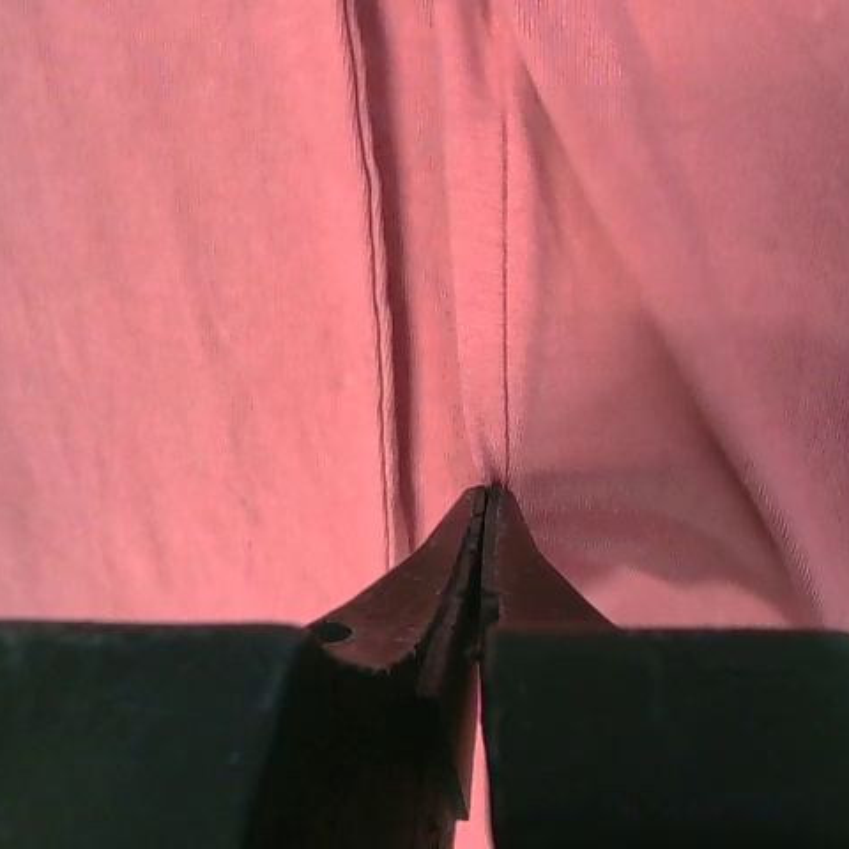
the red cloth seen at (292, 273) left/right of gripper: Left.
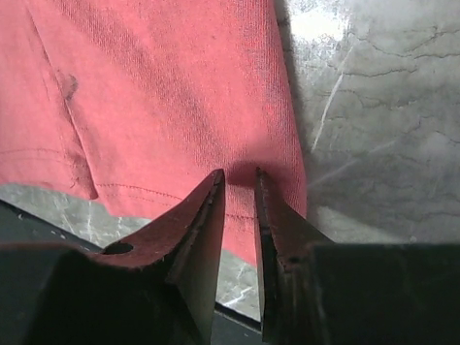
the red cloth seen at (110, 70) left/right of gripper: Left.
